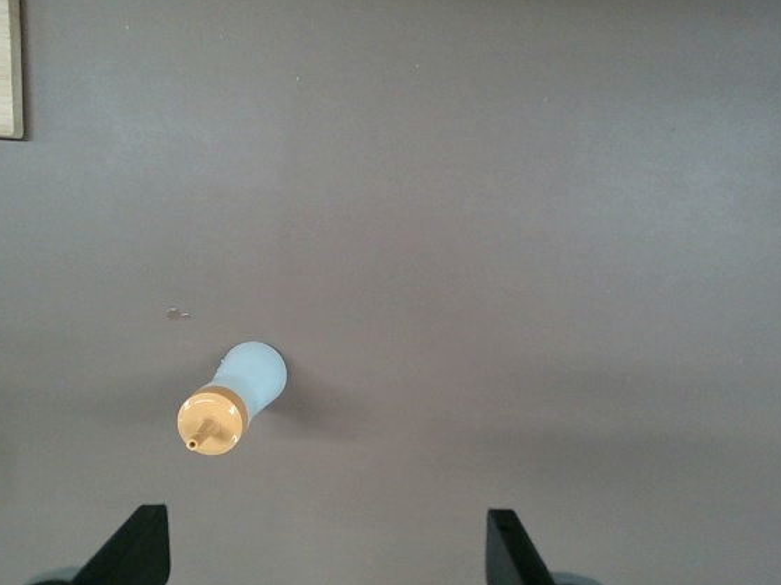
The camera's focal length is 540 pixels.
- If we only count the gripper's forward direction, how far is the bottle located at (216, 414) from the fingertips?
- 26cm.
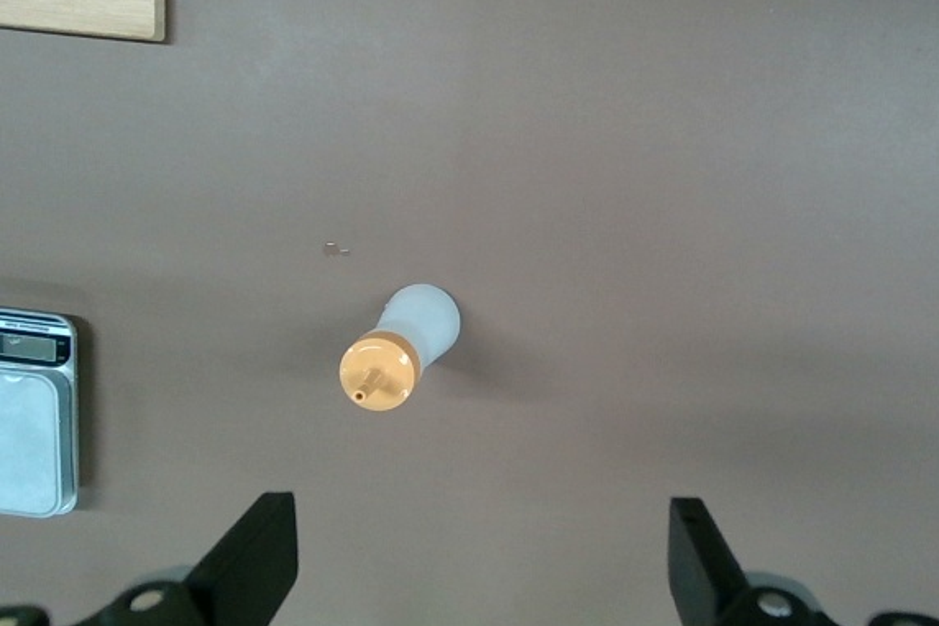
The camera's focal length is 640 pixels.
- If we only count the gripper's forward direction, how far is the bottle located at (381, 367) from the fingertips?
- 27cm.
